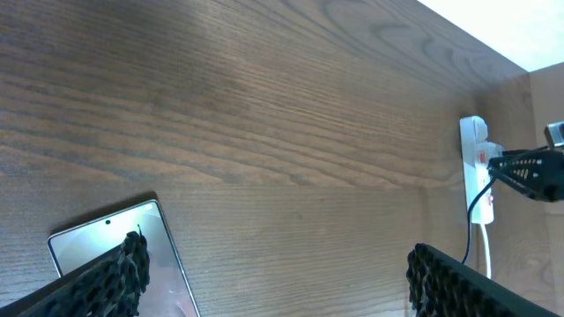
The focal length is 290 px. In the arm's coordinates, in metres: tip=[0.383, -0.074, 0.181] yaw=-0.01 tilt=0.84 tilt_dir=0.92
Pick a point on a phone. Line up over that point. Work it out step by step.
Phone: at (83, 242)
Going straight down, the gripper lands at: (164, 228)
Error right in the image ~ -0.056 m
Error up in the image ~ -0.010 m
Image right, in the arm's axes = (cos(yaw), sin(yaw)) = (cos(-0.01), sin(-0.01)) = (1.000, -0.010)
Image up, in the arm's axes = (-sin(yaw), cos(yaw)) = (0.010, 1.000)
Move = error right * image right + error up * image up = -0.056 * (1.000, -0.010) + (-0.010) * (0.010, 1.000) = (-0.056, -0.009) m
Target = tip + move = (0.383, -0.074) + (-0.056, -0.009) = (0.327, -0.083) m
Distance to move = sqrt((-0.056)**2 + (-0.009)**2) = 0.057 m
Lined up before moving (within 0.02 m)? 0.057 >= 0.02, so no
